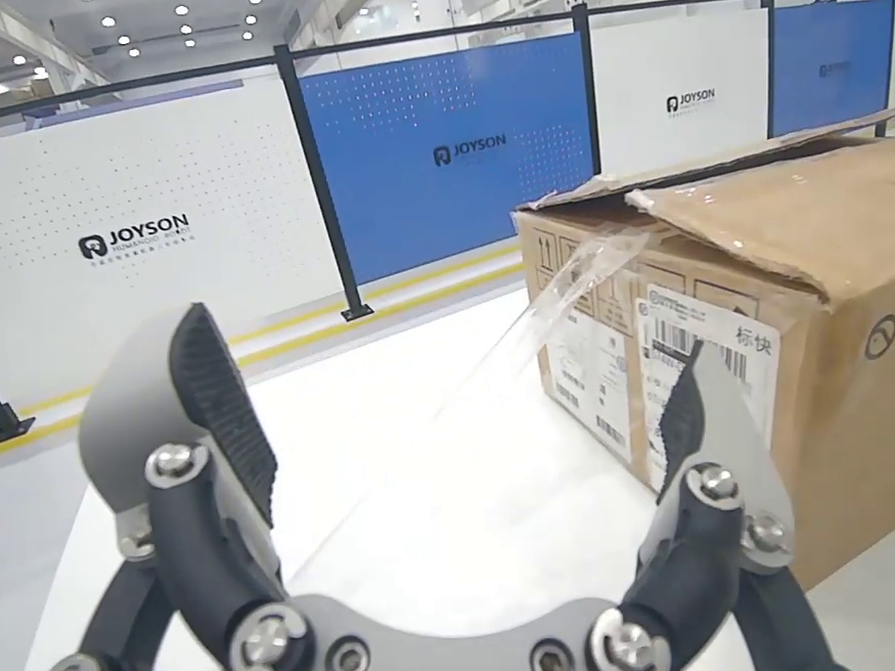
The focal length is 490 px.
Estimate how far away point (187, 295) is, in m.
2.067
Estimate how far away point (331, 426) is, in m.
0.451
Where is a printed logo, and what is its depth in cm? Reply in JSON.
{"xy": [128, 241], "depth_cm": 190.8}
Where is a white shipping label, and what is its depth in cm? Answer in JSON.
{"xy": [668, 317], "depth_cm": 24.1}
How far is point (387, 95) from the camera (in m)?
2.152
